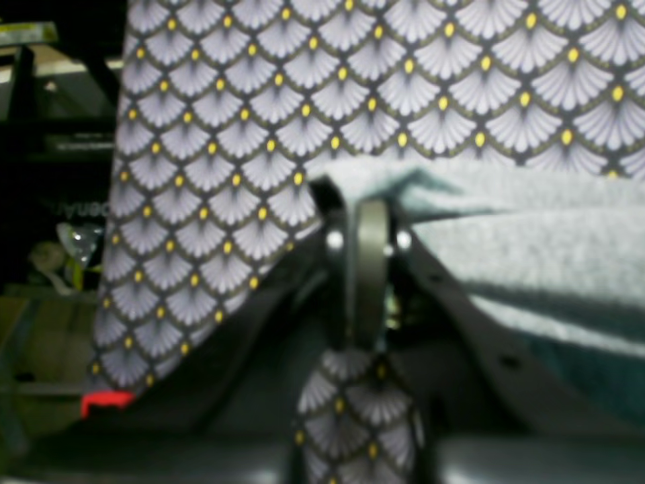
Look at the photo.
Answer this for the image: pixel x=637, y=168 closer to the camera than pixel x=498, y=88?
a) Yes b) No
a)
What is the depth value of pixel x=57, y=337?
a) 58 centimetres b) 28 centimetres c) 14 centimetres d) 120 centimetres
d)
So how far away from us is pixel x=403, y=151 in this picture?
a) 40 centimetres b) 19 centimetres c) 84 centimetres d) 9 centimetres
b)
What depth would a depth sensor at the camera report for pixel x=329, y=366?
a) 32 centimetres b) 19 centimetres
b)
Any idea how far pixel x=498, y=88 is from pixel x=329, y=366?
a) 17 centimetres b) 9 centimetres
a)
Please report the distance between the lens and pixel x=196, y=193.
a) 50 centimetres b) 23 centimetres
b)
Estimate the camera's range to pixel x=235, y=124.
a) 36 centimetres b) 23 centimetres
b)
